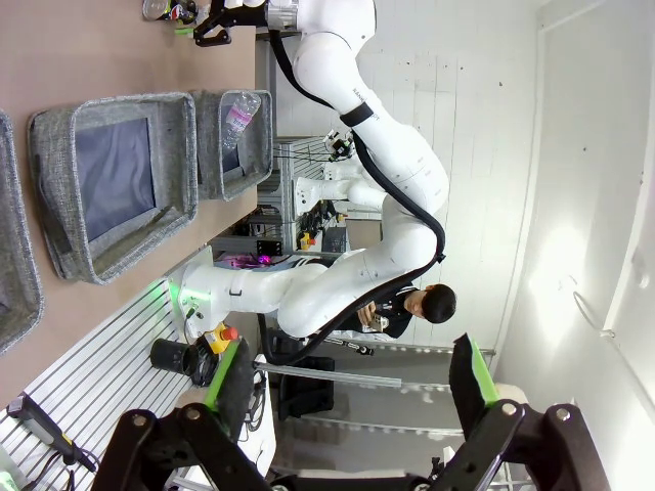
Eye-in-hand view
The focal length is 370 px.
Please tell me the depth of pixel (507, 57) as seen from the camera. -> Pixel (507, 57) sits about 273.2 centimeters away.
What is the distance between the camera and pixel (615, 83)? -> 159.5 centimeters, roughly.
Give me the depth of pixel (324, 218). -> Approximately 261.1 centimeters.
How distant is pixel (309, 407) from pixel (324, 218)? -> Roughly 161.1 centimeters in a straight line.
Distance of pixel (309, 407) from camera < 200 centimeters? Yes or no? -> no
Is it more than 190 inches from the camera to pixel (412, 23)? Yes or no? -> no
